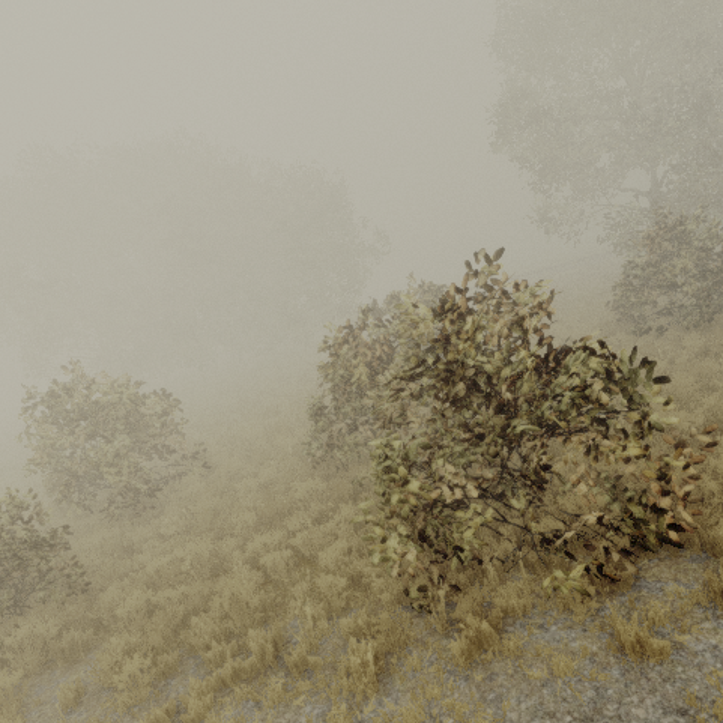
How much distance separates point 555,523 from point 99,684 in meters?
6.00

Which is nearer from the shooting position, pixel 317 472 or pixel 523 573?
pixel 523 573

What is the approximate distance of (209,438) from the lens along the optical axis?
53.3ft

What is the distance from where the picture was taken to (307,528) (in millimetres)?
8815

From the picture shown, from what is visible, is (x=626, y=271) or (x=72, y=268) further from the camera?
(x=72, y=268)

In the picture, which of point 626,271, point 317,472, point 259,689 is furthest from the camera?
point 626,271

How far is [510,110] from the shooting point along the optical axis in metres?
21.9

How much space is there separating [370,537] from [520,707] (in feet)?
6.52

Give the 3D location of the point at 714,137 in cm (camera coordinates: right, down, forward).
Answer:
(1641, -1034, 2177)

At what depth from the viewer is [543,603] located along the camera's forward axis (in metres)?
4.94

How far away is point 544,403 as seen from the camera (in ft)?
15.7

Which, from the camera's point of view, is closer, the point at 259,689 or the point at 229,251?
the point at 259,689

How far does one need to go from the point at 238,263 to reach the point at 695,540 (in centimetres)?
3112

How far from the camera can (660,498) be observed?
4907 millimetres

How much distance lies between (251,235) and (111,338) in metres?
13.3

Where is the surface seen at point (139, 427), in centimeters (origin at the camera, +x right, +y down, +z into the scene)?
(-534, 163, 1193)

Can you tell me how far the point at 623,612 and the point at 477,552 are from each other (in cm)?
171

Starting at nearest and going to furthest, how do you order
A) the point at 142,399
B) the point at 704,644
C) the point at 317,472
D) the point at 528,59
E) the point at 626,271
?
the point at 704,644 < the point at 317,472 < the point at 142,399 < the point at 626,271 < the point at 528,59

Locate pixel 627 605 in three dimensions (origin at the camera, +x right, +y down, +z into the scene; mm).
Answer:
(2741, 2509, 4689)

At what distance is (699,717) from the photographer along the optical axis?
333cm
